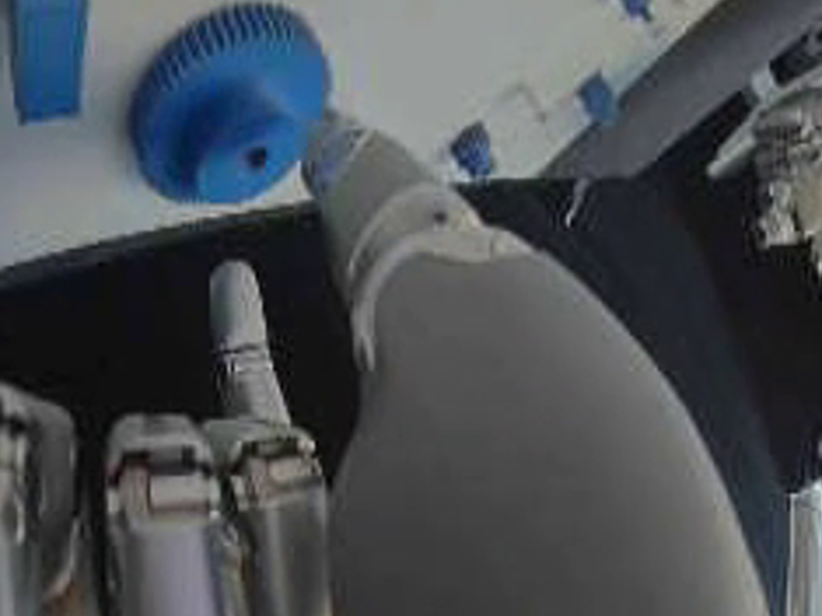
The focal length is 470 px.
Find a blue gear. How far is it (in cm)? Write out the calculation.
Location: (229, 103)
Edge pixels: (150, 185), (306, 29)
Size in the image = sqrt((306 - 150)**2 + (185 - 29)**2) = 221 px
Physical size ~ 5.9 cm
Depth = focal length * physical size / size in the image = 470 * 5.9 / 221 = 12.5 cm
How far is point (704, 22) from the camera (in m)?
0.255
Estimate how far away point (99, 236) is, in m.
0.150
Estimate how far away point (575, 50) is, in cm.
21.6
